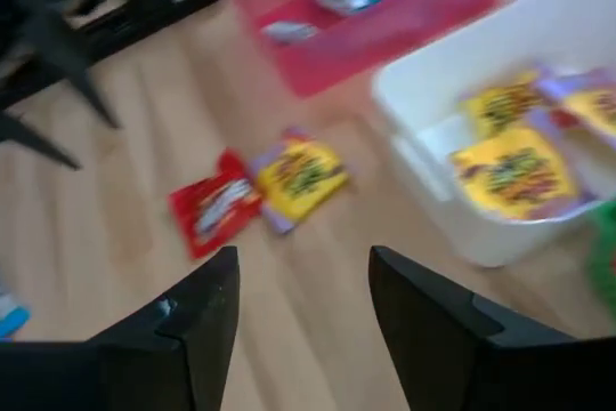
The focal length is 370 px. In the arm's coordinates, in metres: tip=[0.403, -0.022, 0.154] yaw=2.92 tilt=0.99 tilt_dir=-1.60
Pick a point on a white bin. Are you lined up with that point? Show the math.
White bin: at (575, 34)
Going straight down, the gripper lands at: (366, 368)
Gap right in the picture: about 0.193 m
Gap up in the picture: about 0.219 m
Picture right, in the arm's axes = (cos(yaw), sin(yaw)) = (cos(2.92), sin(2.92)) = (-0.976, 0.220)
Picture up, in the arm's axes = (-sin(yaw), cos(yaw)) = (-0.220, -0.976)
Move = gap right * picture right + gap up * picture up = 0.193 * (-0.976, 0.220) + 0.219 * (-0.220, -0.976) = (-0.237, -0.171) m
New position = tip + move = (0.403, -0.022) + (-0.237, -0.171) = (0.166, -0.193) m
Distance to move = sqrt((-0.237)^2 + (-0.171)^2) = 0.292 m
Lined up (within 0.02 m)? 0.292 >= 0.02, so no
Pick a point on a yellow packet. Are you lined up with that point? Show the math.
Yellow packet: at (299, 170)
Going straight down, the gripper lands at: (366, 368)
Gap right in the picture: about -0.032 m
Gap up in the picture: about 0.150 m
Picture right, in the arm's axes = (cos(yaw), sin(yaw)) = (cos(2.92), sin(2.92)) = (-0.976, 0.220)
Picture up, in the arm's axes = (-sin(yaw), cos(yaw)) = (-0.220, -0.976)
Move = gap right * picture right + gap up * picture up = -0.032 * (-0.976, 0.220) + 0.150 * (-0.220, -0.976) = (-0.002, -0.153) m
New position = tip + move = (0.403, -0.022) + (-0.002, -0.153) = (0.401, -0.175) m
Distance to move = sqrt((-0.002)^2 + (-0.153)^2) = 0.153 m
Lined up (within 0.02 m)? 0.153 >= 0.02, so no
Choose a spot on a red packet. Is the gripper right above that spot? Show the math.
Red packet: at (216, 204)
Going straight down, the gripper lands at: (366, 368)
Gap right in the picture: about -0.103 m
Gap up in the picture: about 0.128 m
Picture right, in the arm's axes = (cos(yaw), sin(yaw)) = (cos(2.92), sin(2.92)) = (-0.976, 0.220)
Picture up, in the arm's axes = (-sin(yaw), cos(yaw)) = (-0.220, -0.976)
Move = gap right * picture right + gap up * picture up = -0.103 * (-0.976, 0.220) + 0.128 * (-0.220, -0.976) = (0.072, -0.148) m
New position = tip + move = (0.403, -0.022) + (0.072, -0.148) = (0.475, -0.170) m
Distance to move = sqrt(0.072^2 + (-0.148)^2) = 0.165 m
Lined up (within 0.02 m)? 0.165 >= 0.02, so no
